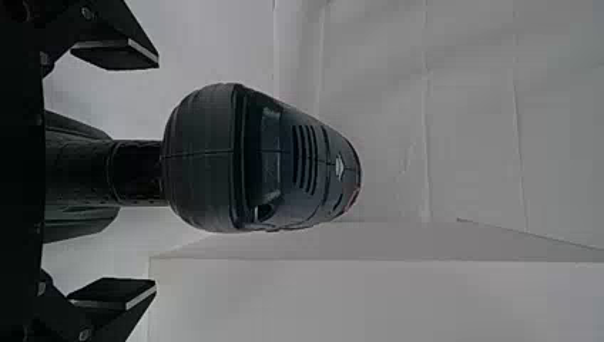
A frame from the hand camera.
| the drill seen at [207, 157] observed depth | 0.077 m |
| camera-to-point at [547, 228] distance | 0.765 m |
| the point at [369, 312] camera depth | 0.243 m |
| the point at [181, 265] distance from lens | 0.266 m |
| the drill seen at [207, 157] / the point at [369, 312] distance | 0.216 m |
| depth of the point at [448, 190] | 0.802 m |
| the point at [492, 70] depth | 0.813 m |
